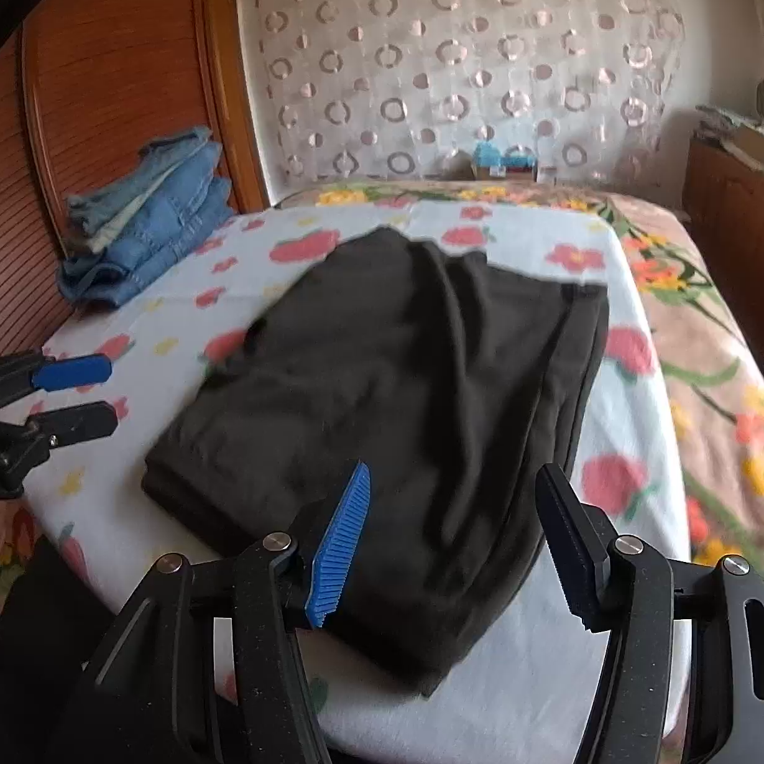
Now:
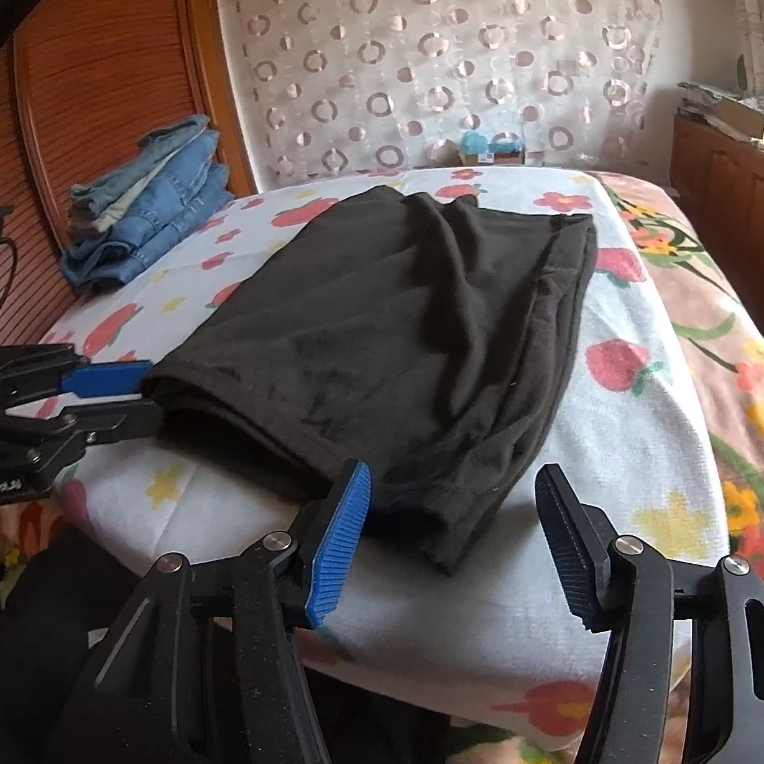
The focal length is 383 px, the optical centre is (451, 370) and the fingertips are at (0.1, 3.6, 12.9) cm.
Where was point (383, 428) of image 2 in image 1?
[372, 544]
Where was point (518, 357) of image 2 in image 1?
[515, 484]
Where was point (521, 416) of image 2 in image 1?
[512, 559]
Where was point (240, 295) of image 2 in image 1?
[232, 354]
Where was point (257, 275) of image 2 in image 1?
[252, 330]
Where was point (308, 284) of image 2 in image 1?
[304, 344]
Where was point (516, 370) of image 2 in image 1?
[512, 500]
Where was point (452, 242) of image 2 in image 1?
[456, 314]
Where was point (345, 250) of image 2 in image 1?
[345, 308]
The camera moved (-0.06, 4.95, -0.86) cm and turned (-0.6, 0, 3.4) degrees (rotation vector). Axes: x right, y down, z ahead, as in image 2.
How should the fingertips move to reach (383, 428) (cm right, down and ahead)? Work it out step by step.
In image 1: (372, 544)
Lens distortion: too large to triangulate
Depth by eye ≈ 14.7 cm
Right of the camera = (x - centre x) × depth / focal length = (383 - 451) × 14.7 / 383 = -2.6 cm
Down from the camera = (y - centre y) × depth / focal length = (428 - 370) × 14.7 / 383 = 2.2 cm
From the fingertips = (right, down, depth) - fingertips = (-2.6, 2.2, 14.7) - (0.1, 3.6, 12.9) = (-2.7, -1.4, 1.8) cm
Would closing now pinch that exact spot? no
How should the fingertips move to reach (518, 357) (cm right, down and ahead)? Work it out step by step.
In image 1: (515, 484)
Lens distortion: small
With the camera's turn undone = (515, 484) rotated by (0.6, 0, -3.4) degrees = (521, 476)
Disparity in y = 476 - 357 = 119 px
Pixels from centre = 476 - 370 = 106 px
Depth = (focal length × move down - pixels from centre × move ahead) / disparity = (383 × 4.95 - 106 × (-0.86)) / 119 = (1895.85 - (-91.16)) / 119 = 1987.01 / 119 = 16.7 cm
Right of the camera = (x - centre x) × depth / focal length = (518 - 451) × 16.7 / 383 = 2.9 cm
Down from the camera = (y - centre y) × depth / focal length = (357 - 370) × 16.7 / 383 = -0.6 cm
From the fingertips = (right, down, depth) - fingertips = (2.9, -0.6, 16.7) - (0.1, 3.6, 12.9) = (2.8, -4.2, 3.8) cm
Would closing now pinch that exact spot? no
